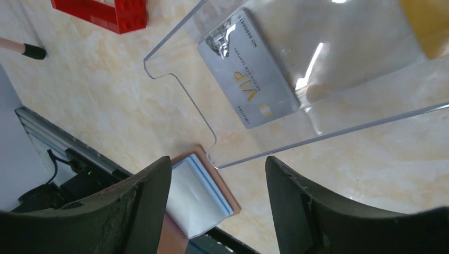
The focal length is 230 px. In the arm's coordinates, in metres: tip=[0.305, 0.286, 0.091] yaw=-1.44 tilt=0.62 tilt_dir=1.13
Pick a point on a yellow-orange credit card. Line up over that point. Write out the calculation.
Yellow-orange credit card: at (426, 11)
Where the gripper would land: (263, 114)
Gap right in the picture: about 0.085 m
Gap up in the picture: about 0.087 m
Picture right, in the arm's axes = (cos(yaw), sin(yaw)) = (cos(-1.44), sin(-1.44)) = (0.130, -0.991)
Picture up, in the arm's axes = (-sin(yaw), cos(yaw)) = (0.991, 0.130)
Move = gap right * picture right + gap up * picture up = 0.085 * (0.130, -0.991) + 0.087 * (0.991, 0.130) = (0.097, -0.073) m
New position = tip + move = (0.305, 0.286) + (0.097, -0.073) = (0.402, 0.213) m
Distance to move = sqrt(0.097^2 + (-0.073)^2) = 0.121 m
Lined up before moving (within 0.02 m)? 0.121 >= 0.02, so no
